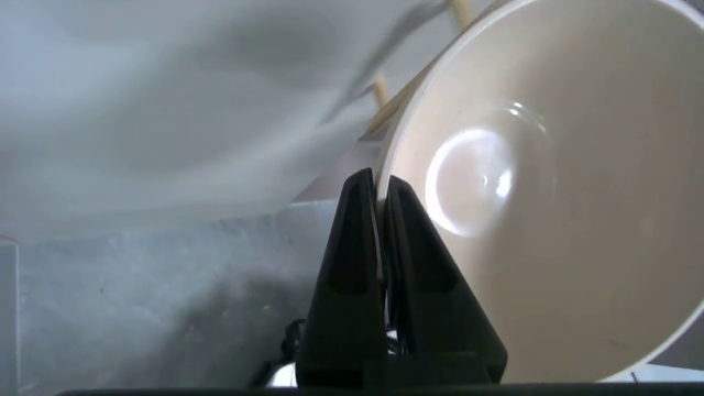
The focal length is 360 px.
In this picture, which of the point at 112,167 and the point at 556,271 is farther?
the point at 112,167

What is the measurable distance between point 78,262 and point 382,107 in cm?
60.7

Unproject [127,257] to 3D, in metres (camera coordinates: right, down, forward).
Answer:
(-0.400, 0.099, 0.640)

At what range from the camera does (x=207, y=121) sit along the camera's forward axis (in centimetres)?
26.1

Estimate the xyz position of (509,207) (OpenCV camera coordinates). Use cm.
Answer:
(7.6, 0.2, 17.2)

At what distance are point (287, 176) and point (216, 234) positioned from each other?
13.40 inches

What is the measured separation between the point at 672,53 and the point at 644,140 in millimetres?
37

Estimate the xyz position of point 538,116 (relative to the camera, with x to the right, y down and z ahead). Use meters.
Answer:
(0.084, -0.039, 0.160)

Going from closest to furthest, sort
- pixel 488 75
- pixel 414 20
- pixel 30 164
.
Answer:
pixel 488 75 → pixel 414 20 → pixel 30 164

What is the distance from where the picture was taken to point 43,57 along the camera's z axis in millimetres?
167

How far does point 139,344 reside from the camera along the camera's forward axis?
0.629 m

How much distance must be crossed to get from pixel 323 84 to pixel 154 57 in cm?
10.3

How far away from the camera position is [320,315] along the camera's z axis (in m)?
0.071

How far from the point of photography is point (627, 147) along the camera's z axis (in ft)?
0.498

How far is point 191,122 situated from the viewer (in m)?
0.258

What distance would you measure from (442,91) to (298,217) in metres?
0.693

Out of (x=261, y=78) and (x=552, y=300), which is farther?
(x=261, y=78)

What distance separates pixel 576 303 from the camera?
0.516ft

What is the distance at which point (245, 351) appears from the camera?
2.338ft

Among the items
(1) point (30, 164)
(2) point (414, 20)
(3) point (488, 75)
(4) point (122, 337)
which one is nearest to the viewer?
(3) point (488, 75)

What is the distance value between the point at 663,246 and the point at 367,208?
13.7cm

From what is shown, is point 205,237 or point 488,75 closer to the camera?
point 488,75

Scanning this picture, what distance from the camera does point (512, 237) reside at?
172 mm
